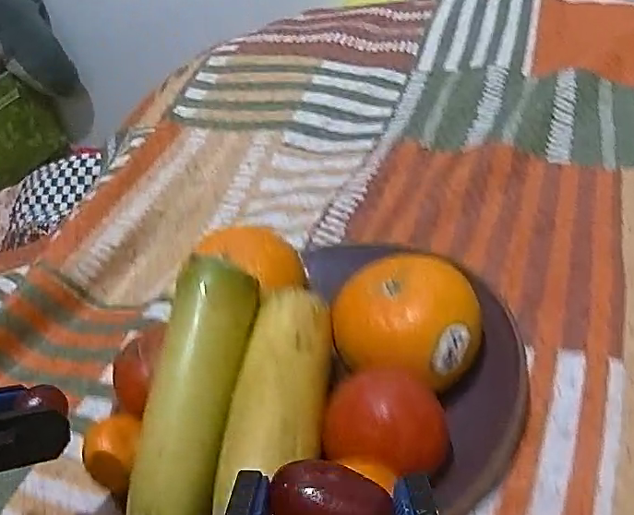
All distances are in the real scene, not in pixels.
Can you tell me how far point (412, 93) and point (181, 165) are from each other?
200 mm

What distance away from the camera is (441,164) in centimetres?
38.6

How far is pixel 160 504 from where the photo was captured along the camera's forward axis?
0.187m

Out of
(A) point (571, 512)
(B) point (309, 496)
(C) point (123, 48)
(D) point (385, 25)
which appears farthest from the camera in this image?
(C) point (123, 48)

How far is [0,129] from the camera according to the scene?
4.476 feet

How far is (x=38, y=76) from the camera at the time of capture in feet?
4.621

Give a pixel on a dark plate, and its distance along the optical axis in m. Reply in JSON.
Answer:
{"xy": [489, 388], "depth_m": 0.219}

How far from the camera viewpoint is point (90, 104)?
1580 mm

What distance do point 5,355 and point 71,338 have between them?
1.85 inches

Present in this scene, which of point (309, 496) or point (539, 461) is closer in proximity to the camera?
point (309, 496)

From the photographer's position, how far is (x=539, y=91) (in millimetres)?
418

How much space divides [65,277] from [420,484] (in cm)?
31.8

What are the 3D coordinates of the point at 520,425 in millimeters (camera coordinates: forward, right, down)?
(210, 82, 65)

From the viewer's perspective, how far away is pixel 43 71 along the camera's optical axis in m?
1.406

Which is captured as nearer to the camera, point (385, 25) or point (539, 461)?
point (539, 461)

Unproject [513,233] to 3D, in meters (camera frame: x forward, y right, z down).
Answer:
(0.319, 0.114, -0.017)

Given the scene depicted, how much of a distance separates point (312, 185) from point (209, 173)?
0.095 meters

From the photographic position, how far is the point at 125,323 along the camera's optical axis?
33.6cm
